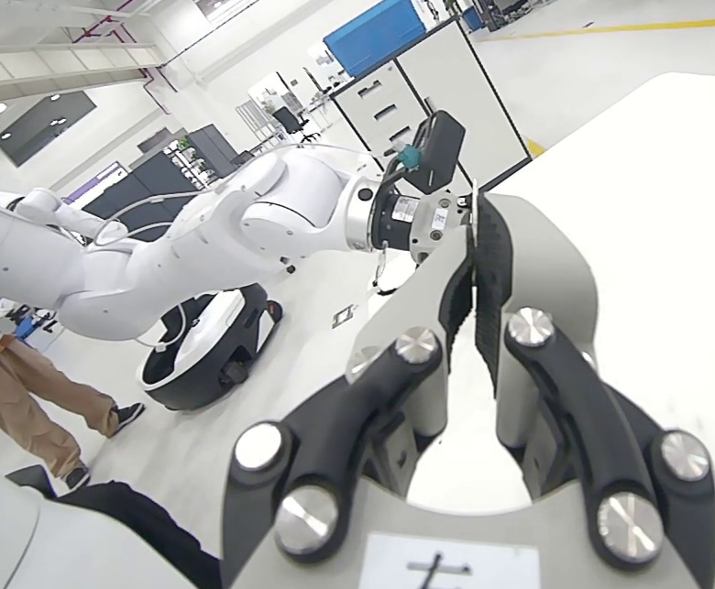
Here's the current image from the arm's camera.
the drawer cabinet at (399, 108) vs the spot at (679, 453) farther: the drawer cabinet at (399, 108)
nearest to cam (the spot at (641, 395)|the spot at (619, 83)): the spot at (641, 395)
the spot at (216, 116) distance to camera: 6.67 m
farther from lens, the spot at (203, 528) or the spot at (188, 391): the spot at (188, 391)
